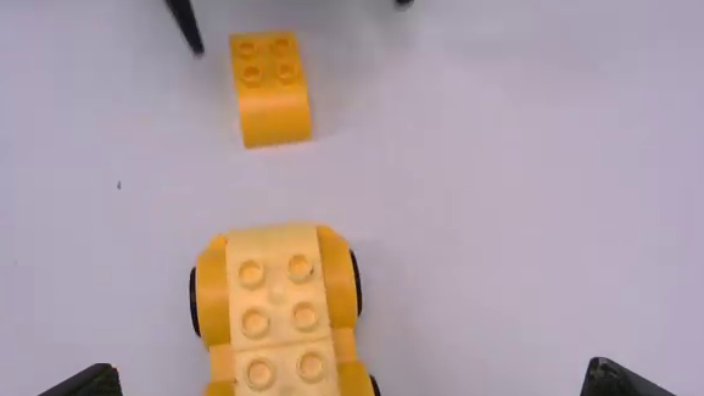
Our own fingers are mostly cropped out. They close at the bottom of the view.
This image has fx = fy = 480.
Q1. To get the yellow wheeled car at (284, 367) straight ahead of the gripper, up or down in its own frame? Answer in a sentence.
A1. To aim directly at the yellow wheeled car at (284, 367), the end effector must shift, in its own frame, down.

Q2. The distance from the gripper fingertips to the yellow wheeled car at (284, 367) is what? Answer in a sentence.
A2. The yellow wheeled car at (284, 367) sits 58 millimeters from the gripper's fingertips.

